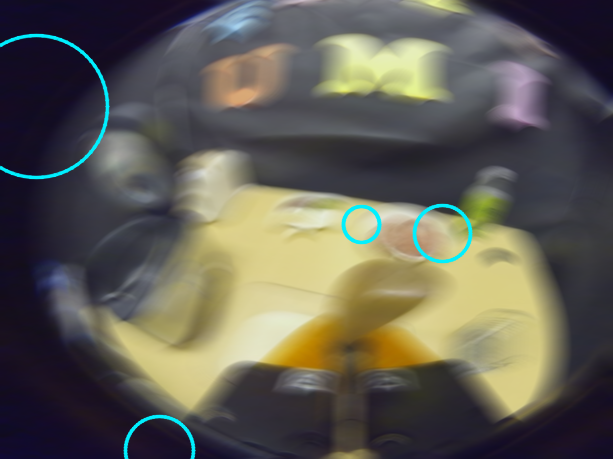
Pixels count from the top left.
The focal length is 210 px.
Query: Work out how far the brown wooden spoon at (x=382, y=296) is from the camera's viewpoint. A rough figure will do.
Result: 0.07m
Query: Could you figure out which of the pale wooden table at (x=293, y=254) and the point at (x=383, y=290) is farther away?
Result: the pale wooden table at (x=293, y=254)
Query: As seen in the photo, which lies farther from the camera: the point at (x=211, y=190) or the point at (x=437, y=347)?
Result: the point at (x=211, y=190)
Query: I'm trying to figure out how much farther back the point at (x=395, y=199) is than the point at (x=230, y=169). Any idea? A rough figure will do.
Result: 0.11m
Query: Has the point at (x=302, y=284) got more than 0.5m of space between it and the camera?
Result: no
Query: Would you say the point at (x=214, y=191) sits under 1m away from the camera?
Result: yes
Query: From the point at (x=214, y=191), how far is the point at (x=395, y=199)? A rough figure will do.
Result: 0.59m
